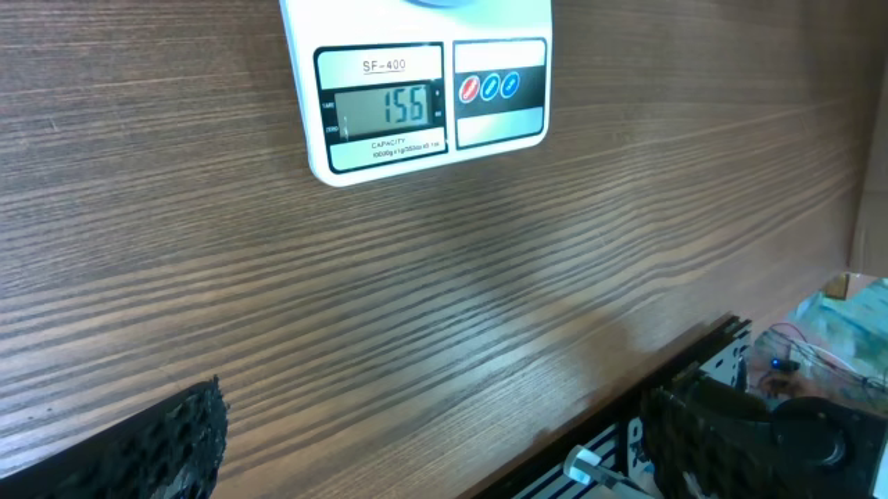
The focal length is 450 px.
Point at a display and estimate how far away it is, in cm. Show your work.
Location: (380, 110)
Edge pixels: (381, 89), (385, 131)
Size in pixels = √((385 − 381)² + (131 − 89)²) = 42 px
Physical size ≈ 1.9 cm
Depth = focal length × physical size ÷ size in pixels = 450 × 1.9 ÷ 42 = 20.4 cm
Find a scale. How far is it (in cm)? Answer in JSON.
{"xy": [423, 74], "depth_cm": 22.0}
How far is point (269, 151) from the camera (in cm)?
20.6
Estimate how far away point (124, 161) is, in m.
0.177
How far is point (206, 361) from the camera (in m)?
0.209
